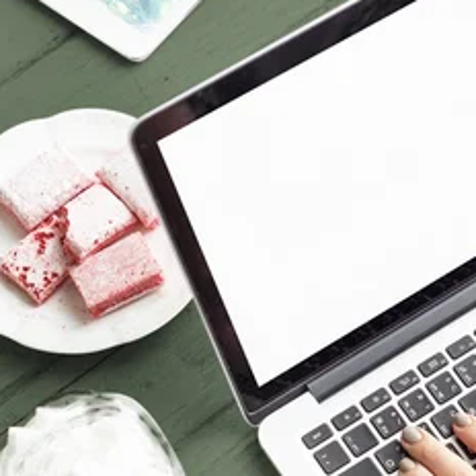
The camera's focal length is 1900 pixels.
The depth of the white plate is 46.1 inches.
